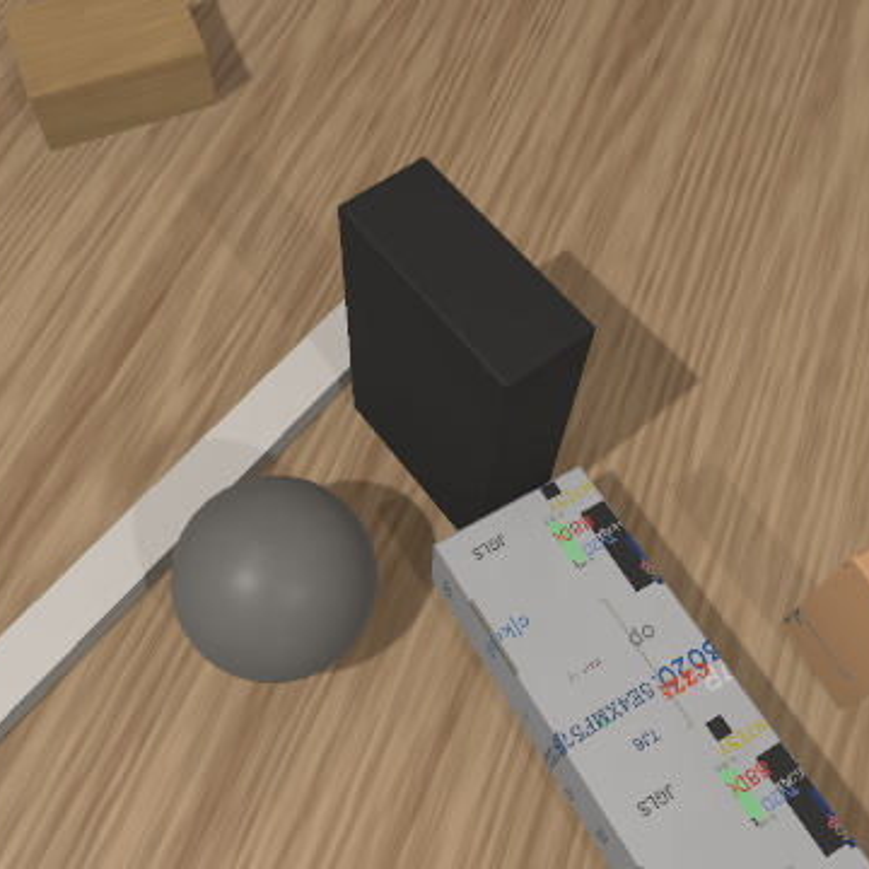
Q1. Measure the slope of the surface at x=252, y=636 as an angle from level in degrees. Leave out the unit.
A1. 52

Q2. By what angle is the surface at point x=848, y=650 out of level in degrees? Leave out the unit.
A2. 90

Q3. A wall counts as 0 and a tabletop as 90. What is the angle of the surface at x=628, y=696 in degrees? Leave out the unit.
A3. 90

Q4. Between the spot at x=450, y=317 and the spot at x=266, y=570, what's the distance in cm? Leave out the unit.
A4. 7.8

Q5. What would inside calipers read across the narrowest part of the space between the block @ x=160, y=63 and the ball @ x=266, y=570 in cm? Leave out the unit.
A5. 17.7

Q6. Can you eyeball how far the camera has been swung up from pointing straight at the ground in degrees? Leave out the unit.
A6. 28

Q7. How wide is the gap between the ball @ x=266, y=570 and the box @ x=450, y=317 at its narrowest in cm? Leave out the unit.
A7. 2.9

